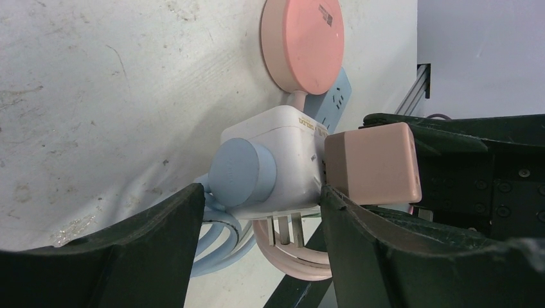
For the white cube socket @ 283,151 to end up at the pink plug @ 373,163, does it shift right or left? right
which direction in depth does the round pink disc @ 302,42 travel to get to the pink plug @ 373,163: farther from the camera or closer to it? closer
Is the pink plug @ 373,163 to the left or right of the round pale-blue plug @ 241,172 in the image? right
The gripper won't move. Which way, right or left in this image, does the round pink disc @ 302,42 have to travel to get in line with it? left
